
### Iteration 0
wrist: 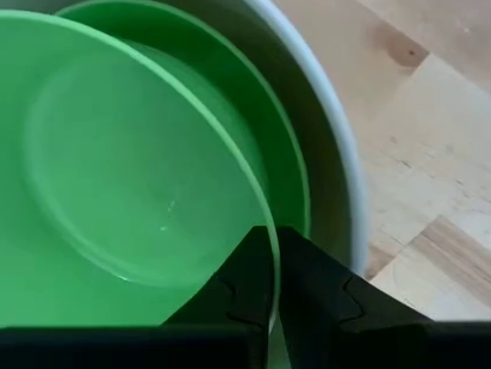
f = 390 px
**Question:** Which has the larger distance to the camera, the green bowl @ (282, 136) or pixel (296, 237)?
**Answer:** It's the green bowl @ (282, 136).

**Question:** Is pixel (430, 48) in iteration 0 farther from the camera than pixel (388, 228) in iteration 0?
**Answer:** No


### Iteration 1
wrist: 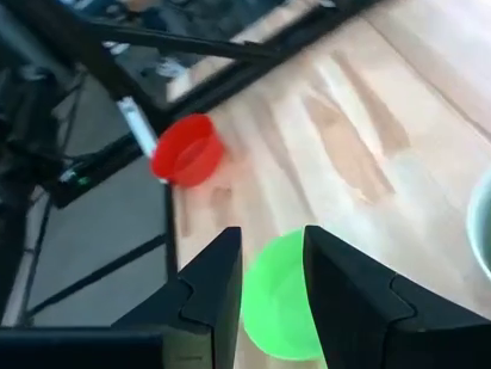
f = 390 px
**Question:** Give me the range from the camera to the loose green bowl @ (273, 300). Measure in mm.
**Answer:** Close to 392mm.

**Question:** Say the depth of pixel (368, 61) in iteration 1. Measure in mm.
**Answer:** Approximately 530mm.

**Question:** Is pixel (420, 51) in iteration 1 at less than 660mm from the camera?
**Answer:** Yes

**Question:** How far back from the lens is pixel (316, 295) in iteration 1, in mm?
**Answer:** Approximately 94mm.

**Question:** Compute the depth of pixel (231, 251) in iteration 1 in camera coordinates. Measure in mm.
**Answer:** Roughly 88mm.

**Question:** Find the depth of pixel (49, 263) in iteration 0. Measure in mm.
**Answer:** 154mm or so.

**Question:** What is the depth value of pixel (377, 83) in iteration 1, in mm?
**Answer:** About 498mm from the camera.

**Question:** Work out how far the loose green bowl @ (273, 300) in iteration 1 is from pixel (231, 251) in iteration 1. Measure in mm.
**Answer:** 321mm or so.

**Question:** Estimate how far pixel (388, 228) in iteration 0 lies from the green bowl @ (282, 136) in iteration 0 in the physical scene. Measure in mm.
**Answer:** The distance is about 61mm.

